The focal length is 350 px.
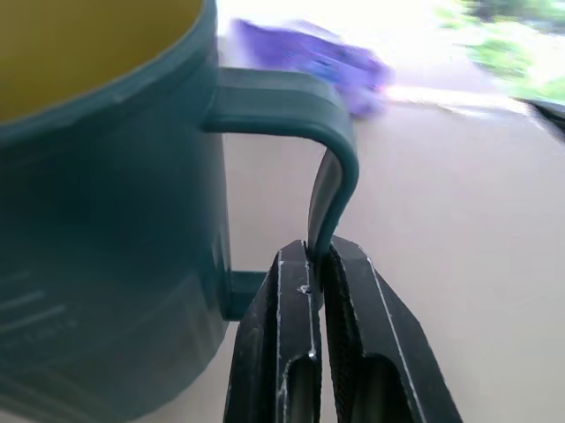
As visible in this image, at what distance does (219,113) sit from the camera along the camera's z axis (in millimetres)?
61

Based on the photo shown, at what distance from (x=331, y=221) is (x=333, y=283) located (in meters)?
0.013

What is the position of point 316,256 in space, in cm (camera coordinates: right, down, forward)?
(0.9, 1.1, 8.3)

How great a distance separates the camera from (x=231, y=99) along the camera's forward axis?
0.063 metres

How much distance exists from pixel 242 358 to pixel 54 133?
4.5 centimetres

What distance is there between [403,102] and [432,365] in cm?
28.2

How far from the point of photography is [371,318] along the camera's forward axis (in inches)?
2.48

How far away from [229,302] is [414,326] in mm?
59

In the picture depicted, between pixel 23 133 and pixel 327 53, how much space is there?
0.255 meters

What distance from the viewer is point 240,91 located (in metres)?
0.064

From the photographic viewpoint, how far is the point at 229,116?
6.1cm

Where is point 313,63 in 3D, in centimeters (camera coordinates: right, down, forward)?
(2.7, -11.1, 26.2)

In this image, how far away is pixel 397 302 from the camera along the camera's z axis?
0.067 metres

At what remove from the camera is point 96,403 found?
8.9 centimetres

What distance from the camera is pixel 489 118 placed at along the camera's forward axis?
0.302 meters

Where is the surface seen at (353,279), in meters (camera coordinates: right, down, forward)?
(0.015, 0.014, 0.070)

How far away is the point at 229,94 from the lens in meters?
0.063

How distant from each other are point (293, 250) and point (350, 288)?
1.8 cm
